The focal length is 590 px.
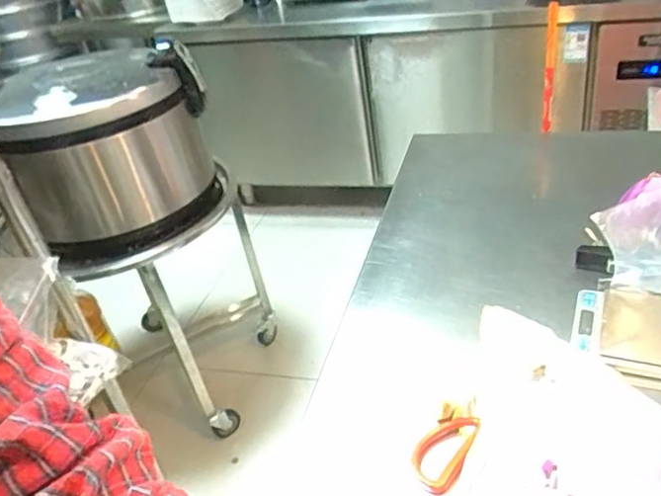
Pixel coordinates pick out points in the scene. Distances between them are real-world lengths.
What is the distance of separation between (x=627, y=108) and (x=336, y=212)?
1.200 meters

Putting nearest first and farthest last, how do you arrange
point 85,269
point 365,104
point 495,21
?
point 85,269 < point 495,21 < point 365,104

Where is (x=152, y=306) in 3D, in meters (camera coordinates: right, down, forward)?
(-0.600, 0.199, 2.054)

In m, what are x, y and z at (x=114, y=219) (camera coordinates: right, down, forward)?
(-0.479, -0.062, 1.353)

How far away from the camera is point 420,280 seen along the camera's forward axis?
712mm

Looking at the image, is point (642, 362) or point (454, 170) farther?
point (454, 170)

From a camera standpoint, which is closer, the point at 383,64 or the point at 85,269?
the point at 85,269

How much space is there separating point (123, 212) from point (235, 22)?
3.792ft

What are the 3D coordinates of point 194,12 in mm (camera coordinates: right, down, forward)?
(-470, -817, 2093)

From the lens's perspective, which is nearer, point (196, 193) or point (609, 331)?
point (609, 331)

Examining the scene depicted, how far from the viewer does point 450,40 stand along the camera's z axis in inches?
71.04

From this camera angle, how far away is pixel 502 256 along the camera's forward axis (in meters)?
0.738

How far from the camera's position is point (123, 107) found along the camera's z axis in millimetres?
1263

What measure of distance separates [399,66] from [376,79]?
11.3cm

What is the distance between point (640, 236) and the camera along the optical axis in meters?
0.648

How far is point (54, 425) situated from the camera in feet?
0.943

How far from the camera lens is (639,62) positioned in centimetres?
168.2

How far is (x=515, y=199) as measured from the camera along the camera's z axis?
84.4cm

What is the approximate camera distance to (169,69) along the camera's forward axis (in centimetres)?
130.0

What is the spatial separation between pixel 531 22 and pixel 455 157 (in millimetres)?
935

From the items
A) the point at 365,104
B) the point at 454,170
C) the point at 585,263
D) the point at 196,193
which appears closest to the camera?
the point at 585,263

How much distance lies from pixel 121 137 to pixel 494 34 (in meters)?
1.118

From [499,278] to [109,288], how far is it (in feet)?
5.257
